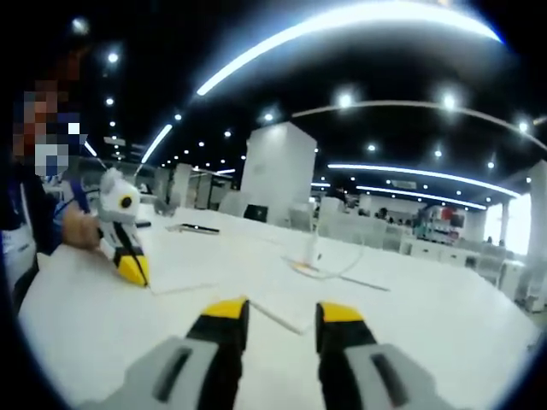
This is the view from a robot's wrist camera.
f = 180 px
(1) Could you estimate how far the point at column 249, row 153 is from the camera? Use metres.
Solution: About 3.4 m from the camera.
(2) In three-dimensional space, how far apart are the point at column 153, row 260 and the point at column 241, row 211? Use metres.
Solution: It comes to 1.6 m.
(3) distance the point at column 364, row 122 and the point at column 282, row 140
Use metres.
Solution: About 1.6 m, straight-line.
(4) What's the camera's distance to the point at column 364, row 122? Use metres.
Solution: I'd estimate 2.7 m.
